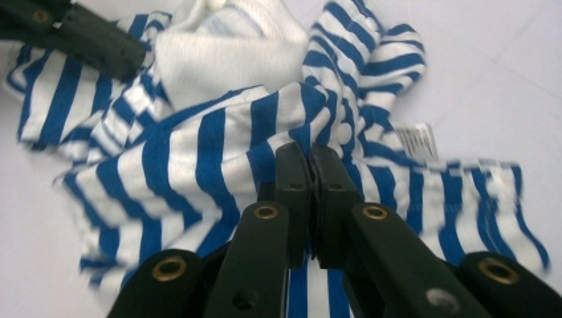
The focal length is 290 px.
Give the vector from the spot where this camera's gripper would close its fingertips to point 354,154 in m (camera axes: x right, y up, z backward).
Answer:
(0.028, 0.009, -0.032)

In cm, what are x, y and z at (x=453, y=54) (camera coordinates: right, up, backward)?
(11.5, 6.9, -18.9)

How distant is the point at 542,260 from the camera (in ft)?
0.430

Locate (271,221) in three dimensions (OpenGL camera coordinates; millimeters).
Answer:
(-2, -15, -68)

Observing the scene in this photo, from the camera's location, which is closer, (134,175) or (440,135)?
(134,175)

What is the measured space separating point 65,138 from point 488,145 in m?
0.243

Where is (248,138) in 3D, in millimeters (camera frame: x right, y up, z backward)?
(-14, 9, -122)

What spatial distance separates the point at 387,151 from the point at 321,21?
3.81 inches

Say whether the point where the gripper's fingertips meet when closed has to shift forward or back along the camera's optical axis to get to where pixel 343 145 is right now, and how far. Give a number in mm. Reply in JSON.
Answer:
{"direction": "forward", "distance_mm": 26}

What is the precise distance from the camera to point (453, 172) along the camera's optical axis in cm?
14.7

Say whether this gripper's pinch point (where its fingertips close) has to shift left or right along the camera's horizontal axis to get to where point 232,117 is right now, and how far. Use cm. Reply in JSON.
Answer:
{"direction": "left", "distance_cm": 2.8}

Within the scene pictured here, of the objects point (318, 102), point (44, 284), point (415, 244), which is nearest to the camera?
point (415, 244)

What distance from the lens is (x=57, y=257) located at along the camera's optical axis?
0.488ft

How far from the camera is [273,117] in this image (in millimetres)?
119

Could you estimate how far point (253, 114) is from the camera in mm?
117

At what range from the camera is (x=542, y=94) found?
0.571 ft

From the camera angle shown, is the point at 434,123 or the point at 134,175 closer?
the point at 134,175

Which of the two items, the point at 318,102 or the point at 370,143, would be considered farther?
the point at 370,143

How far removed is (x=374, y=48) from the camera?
0.592 feet

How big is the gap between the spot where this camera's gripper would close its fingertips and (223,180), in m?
0.032

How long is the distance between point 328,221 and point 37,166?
0.183 metres

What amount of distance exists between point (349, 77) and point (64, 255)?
181 millimetres

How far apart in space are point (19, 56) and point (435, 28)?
10.62 inches

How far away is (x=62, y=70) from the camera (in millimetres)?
174

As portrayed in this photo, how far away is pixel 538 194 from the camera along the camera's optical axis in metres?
0.150

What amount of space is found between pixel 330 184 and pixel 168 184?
0.073 metres

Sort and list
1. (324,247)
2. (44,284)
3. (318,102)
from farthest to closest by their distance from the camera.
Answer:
(44,284) > (318,102) > (324,247)
